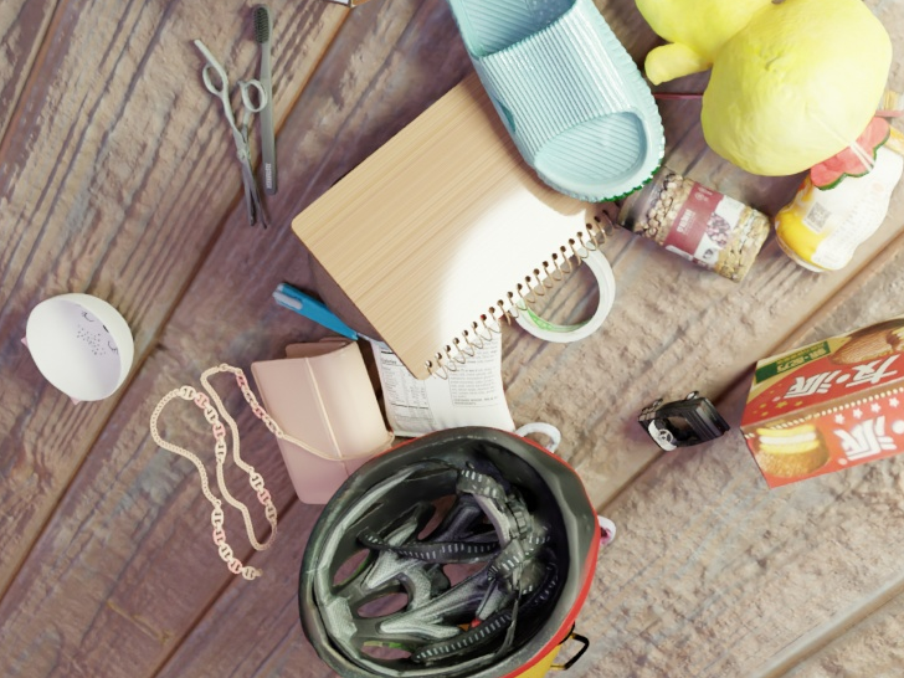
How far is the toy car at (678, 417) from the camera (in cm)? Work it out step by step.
Edge pixels: (643, 429), (718, 412)
Physical size across the line of sight ≈ 6.4 cm
Size in the image = √((718 - 643)² + (429 - 412)²) = 77 px
Focal length ≈ 1140 px
Distance = focal length · physical size / size in the image = 1140 · 6.4 / 77 = 94.8 cm
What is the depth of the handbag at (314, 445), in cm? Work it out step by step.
Edge pixels: (168, 452), (358, 342)
Physical size across the line of sight ≈ 19.9 cm
Size in the image = √((358 - 168)² + (452 - 342)²) = 220 px
Distance = focal length · physical size / size in the image = 1140 · 19.9 / 220 = 103.1 cm
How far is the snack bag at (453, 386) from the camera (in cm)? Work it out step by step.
Edge pixels: (381, 393), (502, 380)
Physical size across the line of sight ≈ 10.9 cm
Size in the image = √((502 - 381)² + (393 - 380)²) = 122 px
Distance = focal length · physical size / size in the image = 1140 · 10.9 / 122 = 101.9 cm
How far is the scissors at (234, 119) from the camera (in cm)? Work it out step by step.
Edge pixels: (201, 40), (263, 226)
Physical size across the line of sight ≈ 17.5 cm
Size in the image = √((263 - 201)² + (226 - 40)²) = 196 px
Distance = focal length · physical size / size in the image = 1140 · 17.5 / 196 = 101.8 cm
